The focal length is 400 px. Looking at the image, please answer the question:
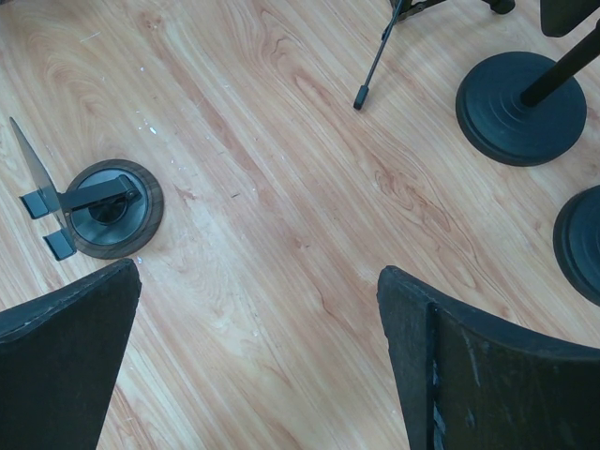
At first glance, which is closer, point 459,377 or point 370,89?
point 459,377

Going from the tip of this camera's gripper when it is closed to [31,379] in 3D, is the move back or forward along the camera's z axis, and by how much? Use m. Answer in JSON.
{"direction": "back", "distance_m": 0.068}

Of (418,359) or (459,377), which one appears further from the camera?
(418,359)

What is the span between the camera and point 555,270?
1.171 feet

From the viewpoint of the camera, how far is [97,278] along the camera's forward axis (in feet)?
0.387

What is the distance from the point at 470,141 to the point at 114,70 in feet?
1.158

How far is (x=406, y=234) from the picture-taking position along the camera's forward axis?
36.1cm

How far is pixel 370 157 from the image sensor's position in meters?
0.377

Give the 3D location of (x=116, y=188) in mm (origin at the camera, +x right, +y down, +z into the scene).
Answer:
(-156, -31, 331)

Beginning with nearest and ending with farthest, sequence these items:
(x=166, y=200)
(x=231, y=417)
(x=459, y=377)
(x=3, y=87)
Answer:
(x=459, y=377)
(x=231, y=417)
(x=166, y=200)
(x=3, y=87)

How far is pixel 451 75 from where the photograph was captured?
0.399 metres

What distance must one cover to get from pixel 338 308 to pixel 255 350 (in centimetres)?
7.8

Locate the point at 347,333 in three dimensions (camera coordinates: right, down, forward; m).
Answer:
(0.039, 0.090, 0.339)

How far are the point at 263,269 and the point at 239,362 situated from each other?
0.080m

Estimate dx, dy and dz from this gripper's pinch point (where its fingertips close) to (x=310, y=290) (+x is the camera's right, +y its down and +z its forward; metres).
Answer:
(0.025, 0.039, 0.198)

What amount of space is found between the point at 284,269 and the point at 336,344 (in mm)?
76

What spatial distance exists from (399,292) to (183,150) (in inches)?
11.86

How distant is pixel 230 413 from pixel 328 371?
0.284 ft

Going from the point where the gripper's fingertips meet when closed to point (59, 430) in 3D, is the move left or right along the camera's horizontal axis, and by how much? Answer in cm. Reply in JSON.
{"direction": "left", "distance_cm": 4.1}

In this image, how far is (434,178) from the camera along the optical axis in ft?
1.225

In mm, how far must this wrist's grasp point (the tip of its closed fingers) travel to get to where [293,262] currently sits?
204

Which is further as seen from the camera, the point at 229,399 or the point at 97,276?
the point at 229,399

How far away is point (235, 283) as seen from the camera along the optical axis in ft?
1.136

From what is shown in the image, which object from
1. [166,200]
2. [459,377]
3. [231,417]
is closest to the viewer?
[459,377]

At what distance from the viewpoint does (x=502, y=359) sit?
0.071 meters

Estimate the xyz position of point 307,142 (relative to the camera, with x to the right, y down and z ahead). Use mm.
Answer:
(7, -77, 379)

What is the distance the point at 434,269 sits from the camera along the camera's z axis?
35.4cm
